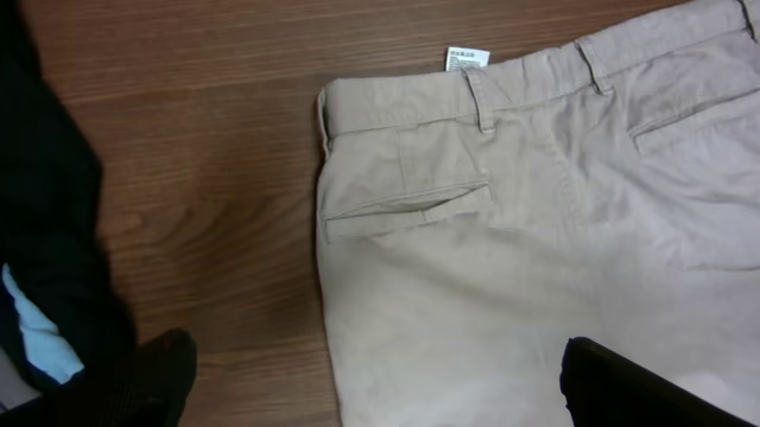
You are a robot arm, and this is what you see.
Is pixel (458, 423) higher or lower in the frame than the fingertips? lower
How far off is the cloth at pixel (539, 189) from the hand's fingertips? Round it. 11 inches
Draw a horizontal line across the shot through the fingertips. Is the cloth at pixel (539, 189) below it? no
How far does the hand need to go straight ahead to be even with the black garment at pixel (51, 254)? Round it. 6 inches
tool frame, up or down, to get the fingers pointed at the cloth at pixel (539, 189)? down
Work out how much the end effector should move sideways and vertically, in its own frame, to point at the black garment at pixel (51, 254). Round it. 9 inches to the left, 3 inches down
